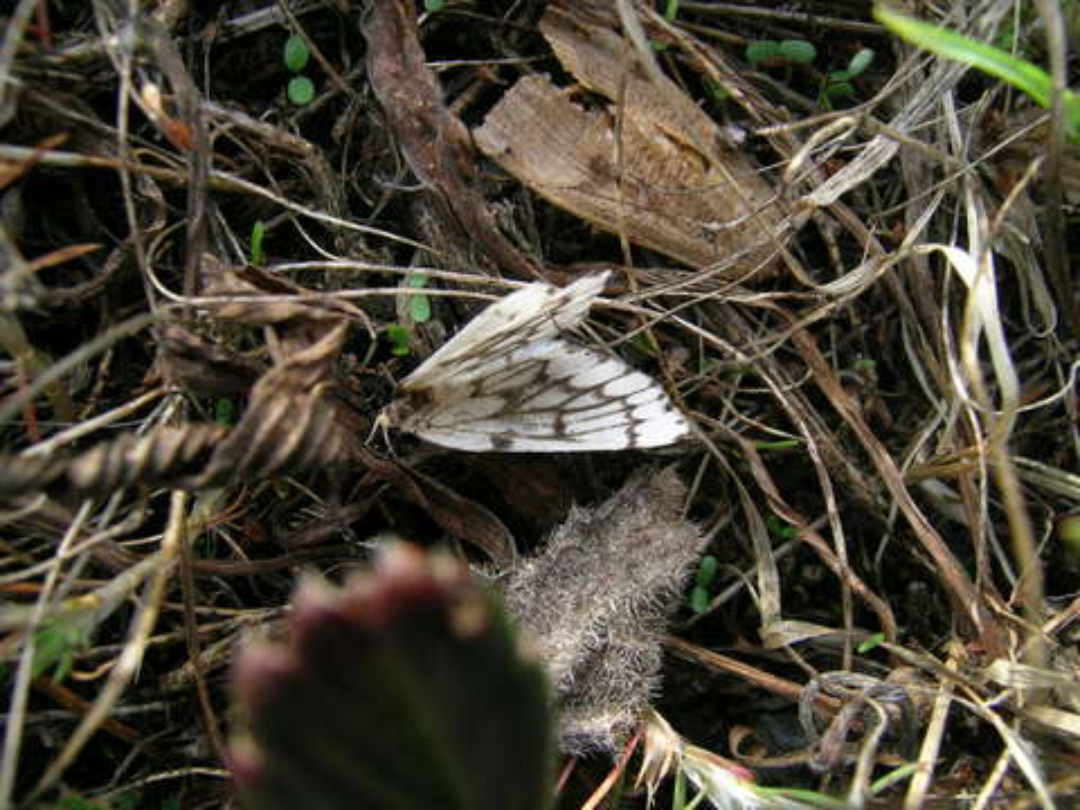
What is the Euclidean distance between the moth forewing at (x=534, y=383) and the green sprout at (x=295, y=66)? 2.6 centimetres
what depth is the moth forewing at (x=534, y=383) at 9.0 centimetres
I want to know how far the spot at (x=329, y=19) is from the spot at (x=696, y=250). 2.8 centimetres
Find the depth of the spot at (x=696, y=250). 9.4 centimetres
